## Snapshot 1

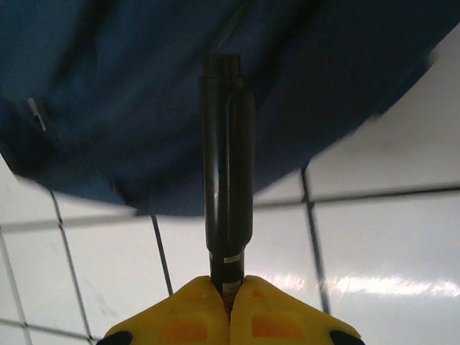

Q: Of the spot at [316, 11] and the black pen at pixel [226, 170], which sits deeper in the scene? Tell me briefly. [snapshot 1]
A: The spot at [316, 11] is farther.
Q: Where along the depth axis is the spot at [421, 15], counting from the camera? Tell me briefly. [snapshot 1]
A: 121 mm or so.
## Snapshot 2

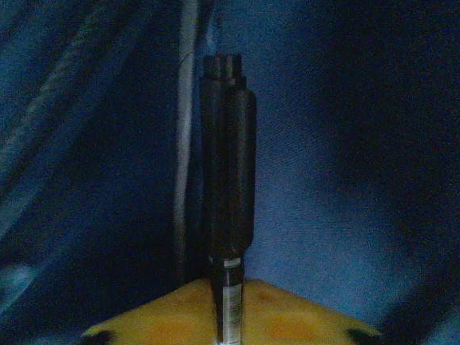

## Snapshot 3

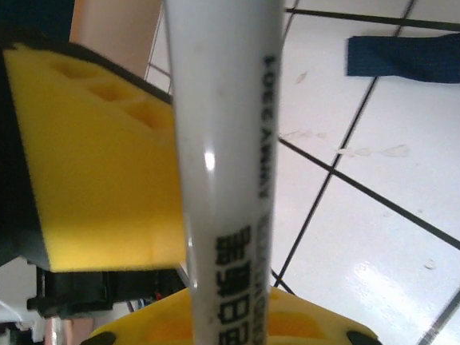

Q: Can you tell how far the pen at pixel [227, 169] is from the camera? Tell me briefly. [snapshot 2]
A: Depth: 75 mm.
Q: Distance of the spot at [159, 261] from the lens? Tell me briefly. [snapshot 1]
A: Around 205 mm.
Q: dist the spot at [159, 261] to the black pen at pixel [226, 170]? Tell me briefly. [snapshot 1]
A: Approximately 151 mm.
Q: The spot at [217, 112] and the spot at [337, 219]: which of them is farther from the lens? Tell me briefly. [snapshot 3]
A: The spot at [337, 219] is deeper.
